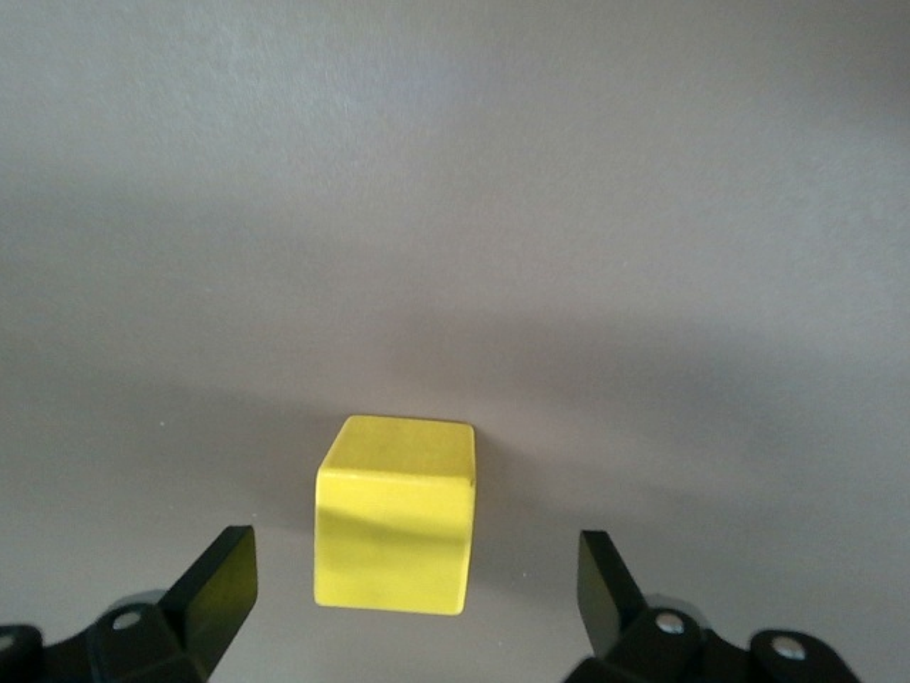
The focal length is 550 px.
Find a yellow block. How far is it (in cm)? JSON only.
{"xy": [395, 534], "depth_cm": 17.3}
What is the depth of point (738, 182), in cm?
19.4
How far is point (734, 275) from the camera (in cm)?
20.1
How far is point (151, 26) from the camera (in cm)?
18.9
